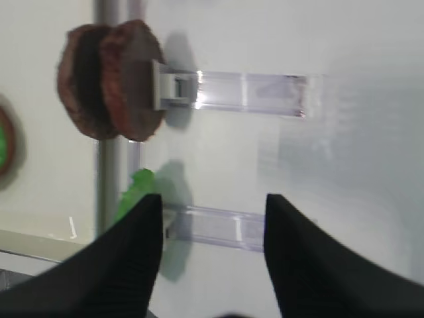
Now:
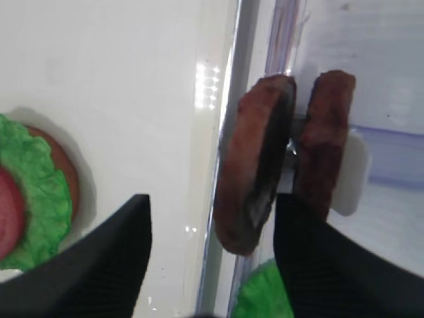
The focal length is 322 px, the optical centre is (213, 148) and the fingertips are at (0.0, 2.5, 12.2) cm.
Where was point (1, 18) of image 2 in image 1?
out of view
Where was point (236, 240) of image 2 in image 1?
[74, 113]
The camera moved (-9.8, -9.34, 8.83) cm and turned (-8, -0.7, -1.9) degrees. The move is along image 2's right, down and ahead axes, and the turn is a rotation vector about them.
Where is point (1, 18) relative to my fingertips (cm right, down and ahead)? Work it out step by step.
Same point in image 1: out of view, so can't triangulate
Estimated depth ≈ 22.3 cm
Right of the camera = (x - centre x) · depth / focal length = (1 - 213) · 22.3 / 322 = -14.7 cm
Down from the camera = (y - centre y) · depth / focal length = (18 - 148) · 22.3 / 322 = -9.0 cm
From the fingertips = (right, down, depth) - fingertips = (-14.7, -9.0, 22.3) - (0.0, 2.5, 12.2) = (-14.7, -11.5, 10.1) cm
Between the fingers? no
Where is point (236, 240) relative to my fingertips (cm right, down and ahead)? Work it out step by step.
Same point in image 1: (74, 113)
Lens distortion: small
With the camera's turn undone = (74, 113) rotated by (8, 0.7, 1.9) degrees = (77, 62)
Shift in y = 62 - 240 = -178 px
Pixels from centre = 62 - 148 = -86 px
Depth = (focal length · move down - pixels from centre · move ahead) / shift = (322 · (-9.34) - (-86) · 8.83) / (-178) = (-3007.48 - (-759.38)) / (-178) = -2248.1 / (-178) = 12.6 cm
Right of the camera = (x - centre x) · depth / focal length = (236 - 213) · 12.6 / 322 = 0.9 cm
Down from the camera = (y - centre y) · depth / focal length = (240 - 148) · 12.6 / 322 = 3.6 cm
From the fingertips = (right, down, depth) - fingertips = (0.9, 3.6, 12.6) - (0.0, 2.5, 12.2) = (0.9, 1.1, 0.4) cm
Between the fingers? maybe
